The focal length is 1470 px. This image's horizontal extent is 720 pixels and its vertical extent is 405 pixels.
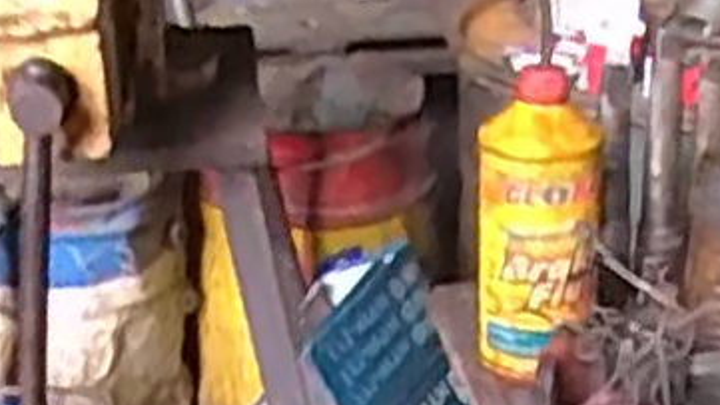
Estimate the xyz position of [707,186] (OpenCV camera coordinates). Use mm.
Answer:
(245, -11, 1021)

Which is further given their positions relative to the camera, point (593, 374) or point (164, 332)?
point (164, 332)

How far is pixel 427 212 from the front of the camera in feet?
4.695

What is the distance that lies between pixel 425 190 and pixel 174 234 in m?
0.246

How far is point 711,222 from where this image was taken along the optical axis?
103.8 cm

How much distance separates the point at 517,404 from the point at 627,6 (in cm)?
44.5

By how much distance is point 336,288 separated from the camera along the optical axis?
1.376 meters

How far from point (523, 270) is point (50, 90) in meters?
0.346

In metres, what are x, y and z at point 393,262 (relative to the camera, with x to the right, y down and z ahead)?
(0.031, 0.055, 1.349)

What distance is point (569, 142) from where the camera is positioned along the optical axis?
0.956 m

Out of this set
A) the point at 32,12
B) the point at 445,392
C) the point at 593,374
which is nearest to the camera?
the point at 32,12

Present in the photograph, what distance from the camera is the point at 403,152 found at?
1.388 metres

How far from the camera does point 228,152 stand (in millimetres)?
931

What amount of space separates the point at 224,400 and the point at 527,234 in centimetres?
59.4

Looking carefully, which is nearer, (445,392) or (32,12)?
(32,12)

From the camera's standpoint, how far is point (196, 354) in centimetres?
149.8

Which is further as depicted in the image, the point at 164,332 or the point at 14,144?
the point at 164,332

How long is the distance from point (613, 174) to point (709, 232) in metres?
0.112

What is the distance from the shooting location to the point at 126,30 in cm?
102.1

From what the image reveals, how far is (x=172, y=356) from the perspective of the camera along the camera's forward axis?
148.4 cm

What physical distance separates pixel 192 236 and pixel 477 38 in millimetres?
338

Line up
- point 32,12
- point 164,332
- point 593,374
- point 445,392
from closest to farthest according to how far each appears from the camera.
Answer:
point 32,12 < point 593,374 < point 445,392 < point 164,332

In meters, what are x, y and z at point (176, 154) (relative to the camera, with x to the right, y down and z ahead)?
(-0.114, -0.030, 0.947)
